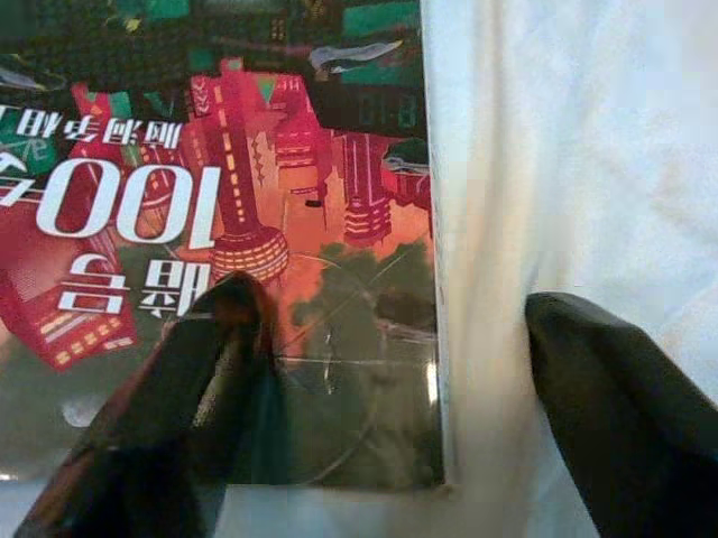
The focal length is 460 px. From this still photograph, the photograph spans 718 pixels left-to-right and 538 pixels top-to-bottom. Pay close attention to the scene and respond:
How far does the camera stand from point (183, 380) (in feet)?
0.208

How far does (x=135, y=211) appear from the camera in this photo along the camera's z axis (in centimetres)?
10.9

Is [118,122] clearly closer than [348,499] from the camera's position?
No

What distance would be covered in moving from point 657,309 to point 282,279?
87 millimetres

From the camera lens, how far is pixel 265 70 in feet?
0.392

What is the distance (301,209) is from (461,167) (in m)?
0.043

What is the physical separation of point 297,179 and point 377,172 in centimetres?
2.0

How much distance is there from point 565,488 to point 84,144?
137 mm

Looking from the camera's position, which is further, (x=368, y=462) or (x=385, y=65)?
(x=385, y=65)

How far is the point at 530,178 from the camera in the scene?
4.49 inches

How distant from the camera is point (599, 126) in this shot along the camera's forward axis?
11.8cm

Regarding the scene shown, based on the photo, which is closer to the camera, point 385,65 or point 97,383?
point 97,383

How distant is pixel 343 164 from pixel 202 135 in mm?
37

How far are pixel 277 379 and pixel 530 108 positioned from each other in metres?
0.095

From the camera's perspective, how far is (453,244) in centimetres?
11.0

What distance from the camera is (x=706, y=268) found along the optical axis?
0.347 feet

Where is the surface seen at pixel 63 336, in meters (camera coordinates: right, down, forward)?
(-0.064, 0.016, 0.098)

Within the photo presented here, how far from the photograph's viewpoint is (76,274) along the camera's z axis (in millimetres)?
103

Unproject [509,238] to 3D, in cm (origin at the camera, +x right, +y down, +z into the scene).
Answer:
(3.7, -0.7, 10.9)

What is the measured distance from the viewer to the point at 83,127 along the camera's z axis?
116 mm

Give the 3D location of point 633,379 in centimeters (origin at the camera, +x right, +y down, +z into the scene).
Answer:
(4.0, 1.7, 6.5)
